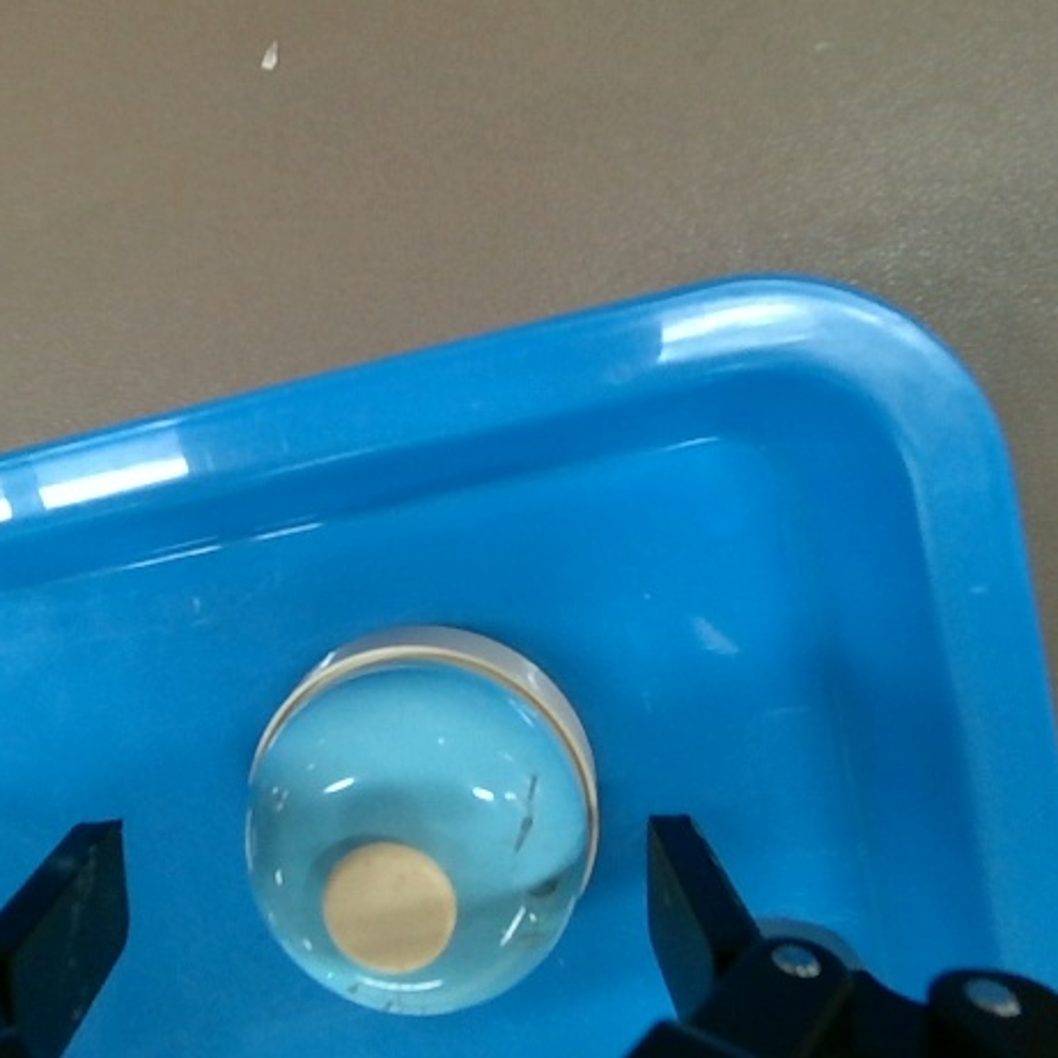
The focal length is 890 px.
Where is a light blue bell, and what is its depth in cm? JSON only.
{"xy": [421, 820], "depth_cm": 13.5}
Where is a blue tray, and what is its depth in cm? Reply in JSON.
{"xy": [806, 554], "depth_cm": 15.8}
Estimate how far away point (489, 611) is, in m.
0.168
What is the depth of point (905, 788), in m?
0.149
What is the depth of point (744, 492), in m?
0.159
